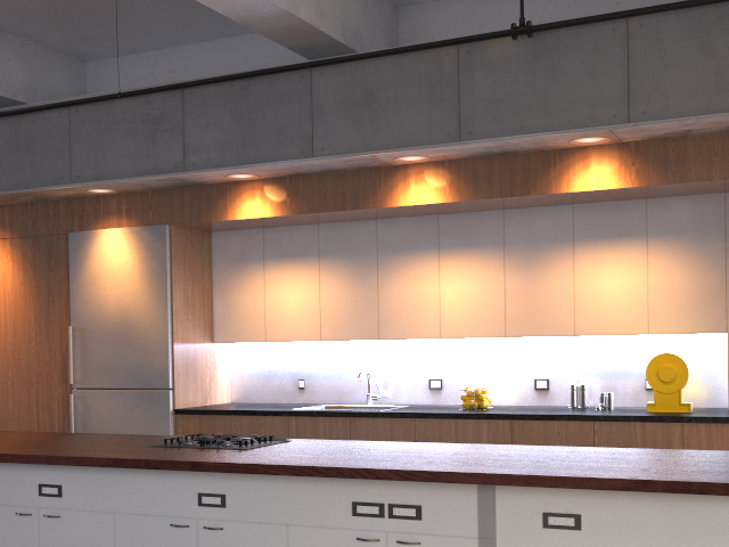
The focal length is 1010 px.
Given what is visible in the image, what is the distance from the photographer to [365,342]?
25.6 feet

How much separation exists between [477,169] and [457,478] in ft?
9.42

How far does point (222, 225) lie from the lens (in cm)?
773

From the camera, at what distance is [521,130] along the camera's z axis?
6050mm

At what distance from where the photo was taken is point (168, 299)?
7.59 m

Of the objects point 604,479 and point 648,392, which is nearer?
point 604,479

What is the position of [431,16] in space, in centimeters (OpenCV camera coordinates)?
(48, -184, 747)

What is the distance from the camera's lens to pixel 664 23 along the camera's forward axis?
5743mm

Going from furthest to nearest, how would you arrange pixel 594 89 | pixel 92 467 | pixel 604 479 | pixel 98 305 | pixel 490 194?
pixel 98 305, pixel 490 194, pixel 594 89, pixel 92 467, pixel 604 479

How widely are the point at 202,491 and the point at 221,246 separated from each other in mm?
3434

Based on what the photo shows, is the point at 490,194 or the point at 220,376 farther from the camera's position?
the point at 220,376

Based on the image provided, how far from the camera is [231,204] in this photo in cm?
744

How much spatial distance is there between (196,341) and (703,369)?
3.75 meters

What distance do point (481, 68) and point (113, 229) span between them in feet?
10.5

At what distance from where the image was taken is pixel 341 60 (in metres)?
6.46

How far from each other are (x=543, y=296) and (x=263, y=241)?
7.48 feet

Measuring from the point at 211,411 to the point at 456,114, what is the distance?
2.86m

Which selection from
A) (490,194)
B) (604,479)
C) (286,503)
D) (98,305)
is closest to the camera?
(604,479)

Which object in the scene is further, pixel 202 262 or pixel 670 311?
pixel 202 262

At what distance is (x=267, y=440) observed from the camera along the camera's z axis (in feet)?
18.9

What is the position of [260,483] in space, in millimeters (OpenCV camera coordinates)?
(-504, 1015, 4806)

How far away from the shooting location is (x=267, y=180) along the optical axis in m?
7.33

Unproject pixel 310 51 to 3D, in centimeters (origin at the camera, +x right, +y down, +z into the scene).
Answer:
(-37, -147, 687)
